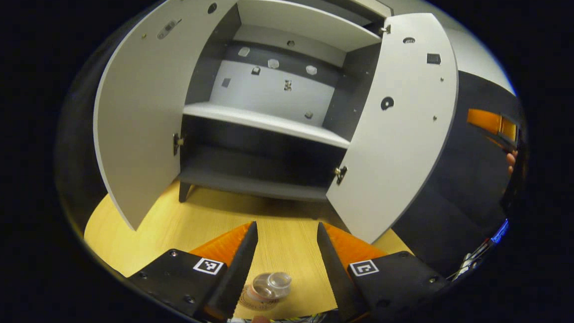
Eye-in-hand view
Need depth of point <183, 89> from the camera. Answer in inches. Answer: 9.8 inches.
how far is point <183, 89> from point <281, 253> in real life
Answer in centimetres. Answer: 47.7 centimetres.
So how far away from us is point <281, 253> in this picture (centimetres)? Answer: 33.0 centimetres.
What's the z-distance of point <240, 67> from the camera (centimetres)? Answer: 49.3 centimetres.
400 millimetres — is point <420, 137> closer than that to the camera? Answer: Yes.
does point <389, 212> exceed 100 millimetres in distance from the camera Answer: Yes.
